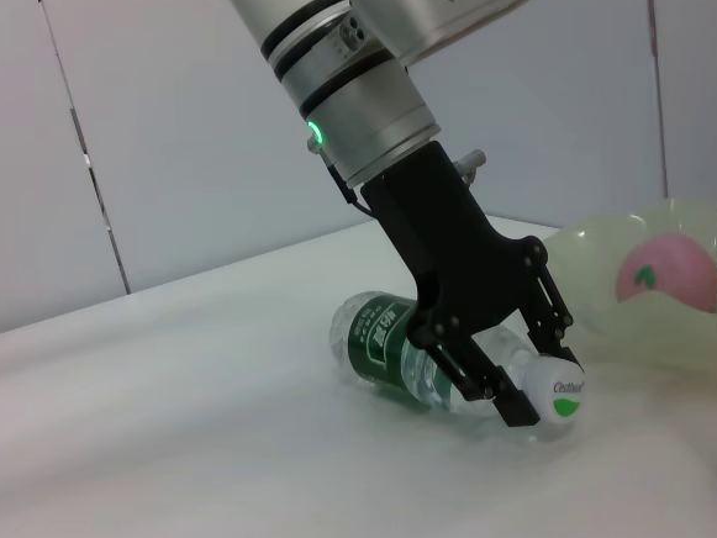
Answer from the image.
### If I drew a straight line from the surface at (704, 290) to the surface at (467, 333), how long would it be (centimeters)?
21.6 cm

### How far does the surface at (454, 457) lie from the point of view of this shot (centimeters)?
40.6 cm

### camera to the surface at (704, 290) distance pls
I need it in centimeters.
48.9 cm

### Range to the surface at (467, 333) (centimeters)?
35.9 cm

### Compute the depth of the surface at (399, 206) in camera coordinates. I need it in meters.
0.354 m

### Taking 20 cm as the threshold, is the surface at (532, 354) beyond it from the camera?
yep

